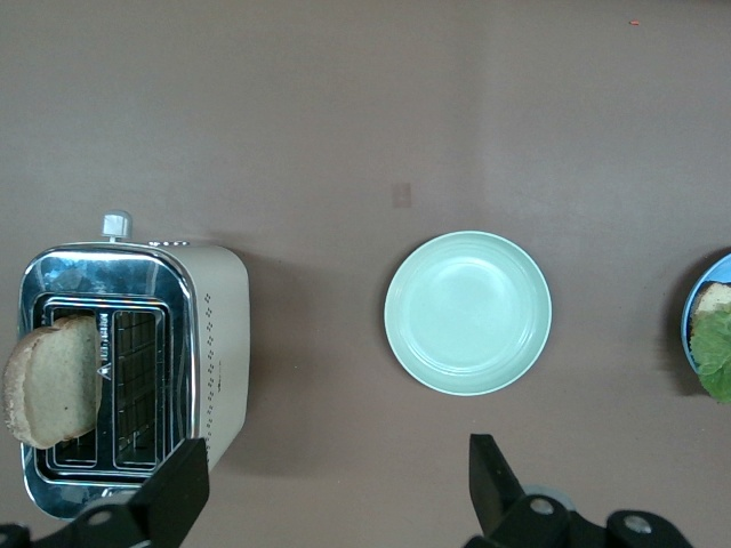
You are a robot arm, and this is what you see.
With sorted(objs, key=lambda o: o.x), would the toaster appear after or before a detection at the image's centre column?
before

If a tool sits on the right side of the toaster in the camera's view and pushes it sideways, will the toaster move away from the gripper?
yes

